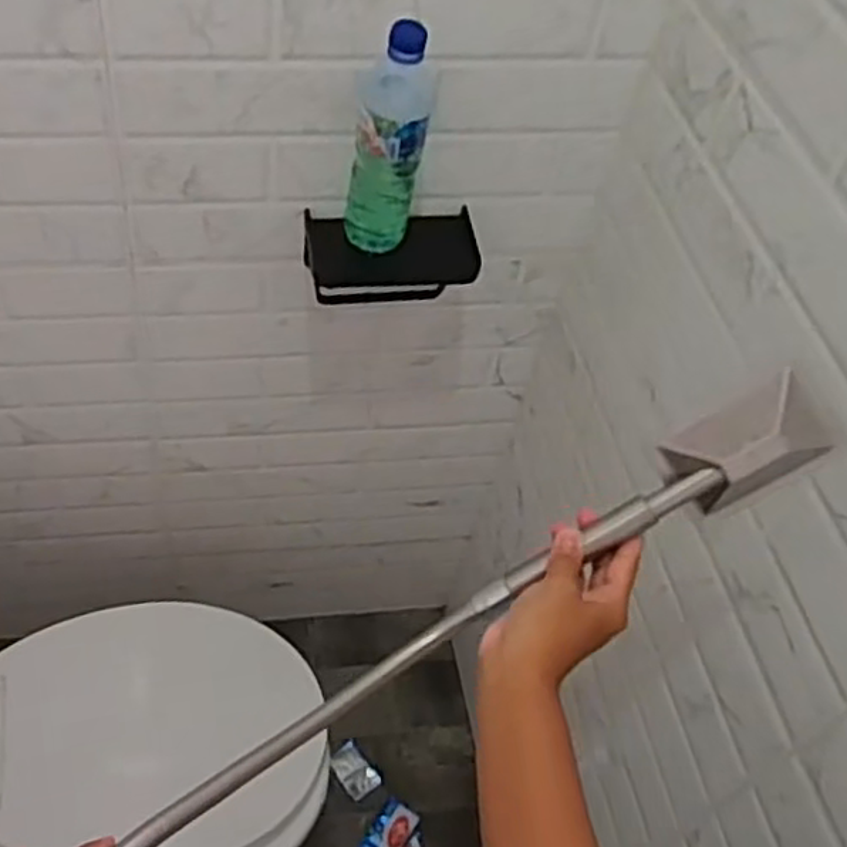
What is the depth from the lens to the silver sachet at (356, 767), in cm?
153.5
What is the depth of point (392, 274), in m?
0.918
